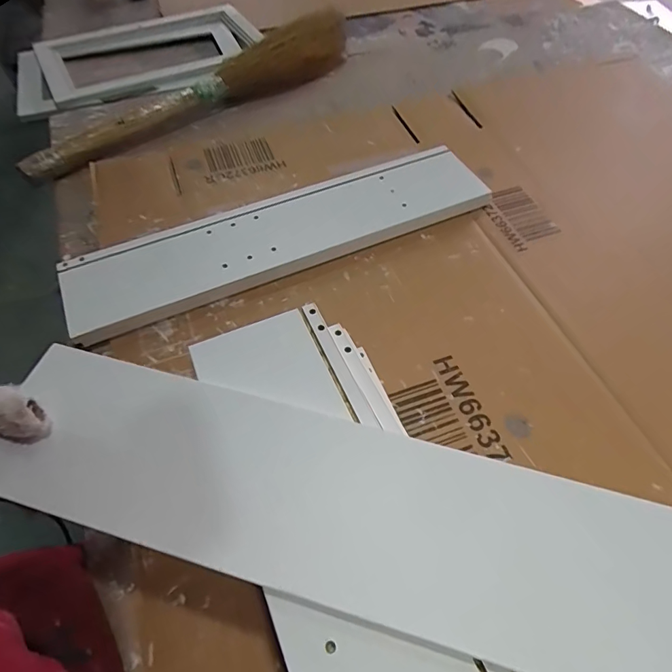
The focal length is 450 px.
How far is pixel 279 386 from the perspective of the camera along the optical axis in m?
0.353

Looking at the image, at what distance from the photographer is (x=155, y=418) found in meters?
0.336

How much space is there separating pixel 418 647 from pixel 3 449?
12.45 inches

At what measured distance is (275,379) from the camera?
359mm

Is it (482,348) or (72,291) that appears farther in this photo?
(72,291)

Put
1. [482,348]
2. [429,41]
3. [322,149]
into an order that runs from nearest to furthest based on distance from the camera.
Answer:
[482,348] < [322,149] < [429,41]

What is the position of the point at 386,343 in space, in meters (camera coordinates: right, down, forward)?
(0.059, 0.009, 0.517)

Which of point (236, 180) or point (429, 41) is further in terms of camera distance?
point (429, 41)

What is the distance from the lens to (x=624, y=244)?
0.591 metres

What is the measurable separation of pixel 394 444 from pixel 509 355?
23.3 cm

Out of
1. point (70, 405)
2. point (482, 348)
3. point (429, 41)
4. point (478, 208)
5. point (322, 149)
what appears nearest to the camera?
point (70, 405)

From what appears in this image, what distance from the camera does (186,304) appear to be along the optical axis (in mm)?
518

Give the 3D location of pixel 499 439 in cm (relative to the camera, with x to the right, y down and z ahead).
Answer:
(16.2, 10.3, 44.6)

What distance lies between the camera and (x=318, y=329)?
404 mm

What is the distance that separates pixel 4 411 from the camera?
0.315m

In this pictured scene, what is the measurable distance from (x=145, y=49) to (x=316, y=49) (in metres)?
0.321

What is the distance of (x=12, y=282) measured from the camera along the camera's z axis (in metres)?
1.401

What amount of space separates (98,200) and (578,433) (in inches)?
27.79

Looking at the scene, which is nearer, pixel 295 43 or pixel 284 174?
pixel 284 174

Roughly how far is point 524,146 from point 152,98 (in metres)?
0.611

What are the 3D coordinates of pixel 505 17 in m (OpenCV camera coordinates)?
(0.368, -0.693, 0.972)

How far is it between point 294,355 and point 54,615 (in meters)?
0.262

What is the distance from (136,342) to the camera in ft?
1.671
